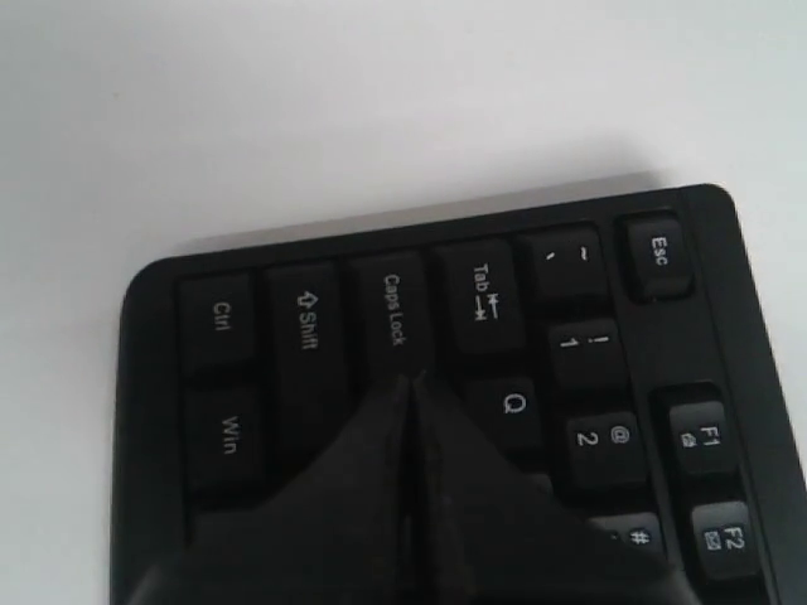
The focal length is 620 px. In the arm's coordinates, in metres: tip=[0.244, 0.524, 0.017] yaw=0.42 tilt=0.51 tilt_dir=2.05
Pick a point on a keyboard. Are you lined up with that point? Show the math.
Keyboard: pixel (593, 328)
Where the gripper would land: (410, 437)
Gap right in the image ≈ 0.037 m
Gap up in the image ≈ 0.025 m
Image right, in the arm's axes = (cos(yaw), sin(yaw)) = (cos(0.42), sin(0.42)) = (0.913, 0.408)
Image up, in the arm's axes = (-sin(yaw), cos(yaw)) = (-0.408, 0.913)
Move = gap right × image right + gap up × image up = 0.037 × (0.913, 0.408) + 0.025 × (-0.408, 0.913) = (0.024, 0.038) m
Goal = tip + move = (0.244, 0.524) + (0.024, 0.038) = (0.268, 0.562) m
Distance to move = √(0.024² + 0.038²) = 0.045 m
Lined up (within 0.02 m)? 0.045 ≥ 0.02, so no
